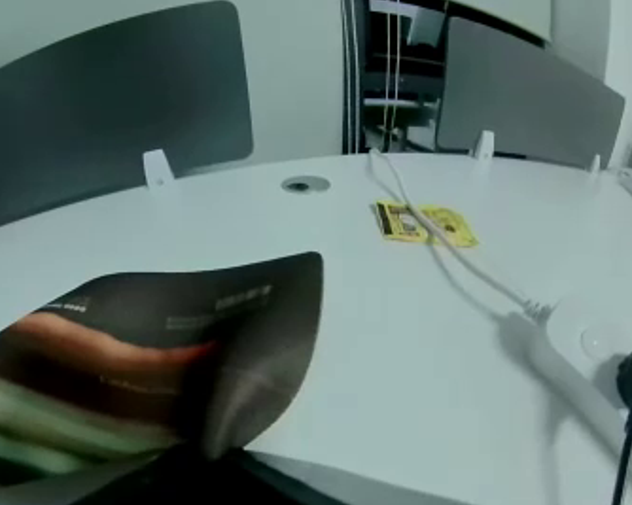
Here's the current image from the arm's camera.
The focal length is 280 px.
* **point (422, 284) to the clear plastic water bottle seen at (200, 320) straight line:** Not in frame.
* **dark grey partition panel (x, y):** (74, 118)
